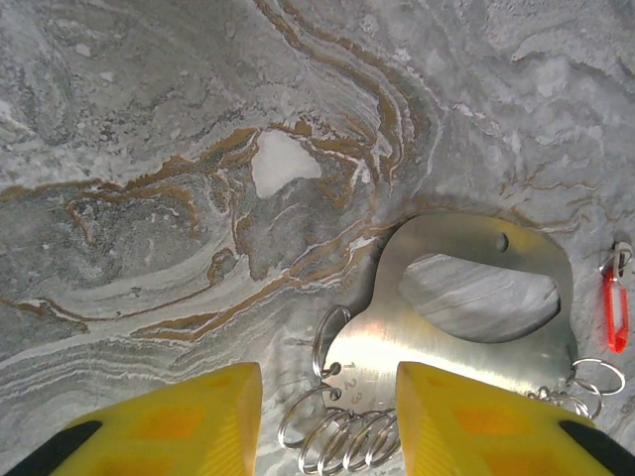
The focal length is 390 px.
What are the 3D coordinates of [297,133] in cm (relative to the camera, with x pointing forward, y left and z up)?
(11.4, 0.7, 3.1)

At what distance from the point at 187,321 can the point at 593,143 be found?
20.0 cm

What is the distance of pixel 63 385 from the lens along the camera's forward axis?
9.2cm

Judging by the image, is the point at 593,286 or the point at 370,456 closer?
the point at 370,456

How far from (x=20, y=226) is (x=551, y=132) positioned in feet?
0.636

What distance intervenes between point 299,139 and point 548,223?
0.128 m

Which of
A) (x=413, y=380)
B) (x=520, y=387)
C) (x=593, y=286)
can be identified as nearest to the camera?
(x=413, y=380)

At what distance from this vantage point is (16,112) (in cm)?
8.3

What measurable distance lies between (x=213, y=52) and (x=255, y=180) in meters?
0.035

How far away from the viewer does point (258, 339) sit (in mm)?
115

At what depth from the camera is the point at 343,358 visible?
129 mm

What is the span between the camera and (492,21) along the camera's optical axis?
0.147 meters

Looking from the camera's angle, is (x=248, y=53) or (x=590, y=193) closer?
(x=248, y=53)

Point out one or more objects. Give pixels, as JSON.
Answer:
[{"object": "keyring", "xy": [397, 342]}]

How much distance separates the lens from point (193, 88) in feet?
0.327

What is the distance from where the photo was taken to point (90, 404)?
96mm

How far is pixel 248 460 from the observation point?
8.2 centimetres

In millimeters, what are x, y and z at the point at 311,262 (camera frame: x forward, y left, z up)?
(121, 3, -7)
